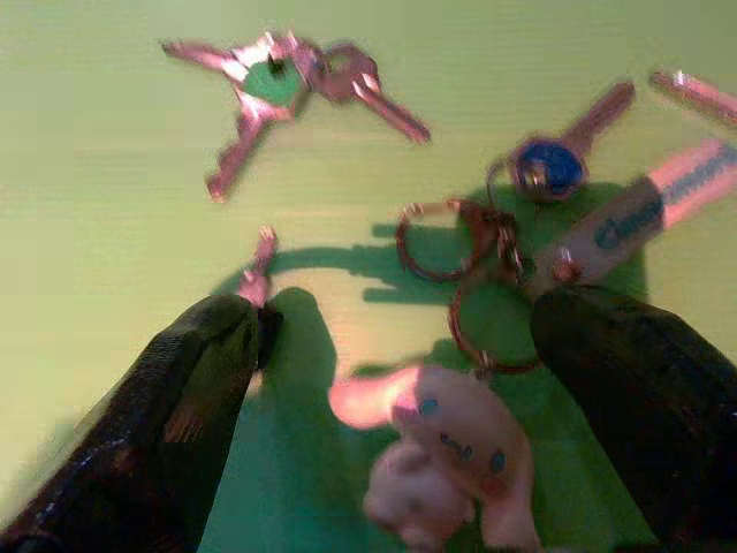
The point at column 226, row 169 and the blue-headed key at column 547, row 167: distance in cm?
9.1

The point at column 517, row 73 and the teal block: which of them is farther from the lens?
not visible

Tell me the distance from the viewpoint to the point at column 76, row 256. I need it in cm.
13.3

camera to the white plush charm distance pls
I need it in cm.
9.3

